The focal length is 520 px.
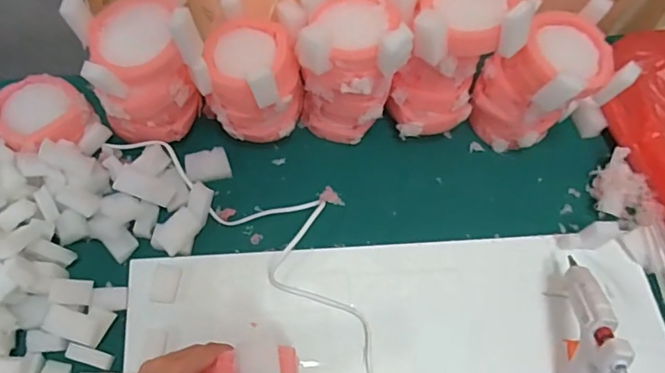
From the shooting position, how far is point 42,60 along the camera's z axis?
83.2 cm

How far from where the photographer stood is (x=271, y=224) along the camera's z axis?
0.635m

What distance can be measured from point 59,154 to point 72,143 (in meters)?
0.025

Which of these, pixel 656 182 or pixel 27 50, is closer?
pixel 656 182

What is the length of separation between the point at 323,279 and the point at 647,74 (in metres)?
0.501

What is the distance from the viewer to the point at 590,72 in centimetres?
59.8

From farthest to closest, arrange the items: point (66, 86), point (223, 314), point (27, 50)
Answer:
1. point (27, 50)
2. point (66, 86)
3. point (223, 314)

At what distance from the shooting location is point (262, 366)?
0.426m

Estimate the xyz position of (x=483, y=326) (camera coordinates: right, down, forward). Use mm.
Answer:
(167, 156, 602)

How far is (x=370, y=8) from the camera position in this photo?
1.860ft

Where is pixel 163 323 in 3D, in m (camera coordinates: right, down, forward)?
(-0.183, 0.149, 0.555)

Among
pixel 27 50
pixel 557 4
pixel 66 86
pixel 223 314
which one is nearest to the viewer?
pixel 223 314

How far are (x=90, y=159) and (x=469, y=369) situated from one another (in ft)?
1.626

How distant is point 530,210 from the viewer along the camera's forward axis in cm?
67.9

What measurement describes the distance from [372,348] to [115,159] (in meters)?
0.368

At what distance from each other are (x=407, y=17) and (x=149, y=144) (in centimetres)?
33.1

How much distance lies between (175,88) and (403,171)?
0.997ft

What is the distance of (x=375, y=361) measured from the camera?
1.859 feet

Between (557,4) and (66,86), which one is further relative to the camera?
(557,4)

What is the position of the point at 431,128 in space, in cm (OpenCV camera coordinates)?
(12.2, -7.2, 66.7)

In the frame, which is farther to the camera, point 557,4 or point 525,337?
point 557,4

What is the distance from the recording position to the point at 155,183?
60.6cm

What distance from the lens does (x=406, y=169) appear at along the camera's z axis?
2.259 ft
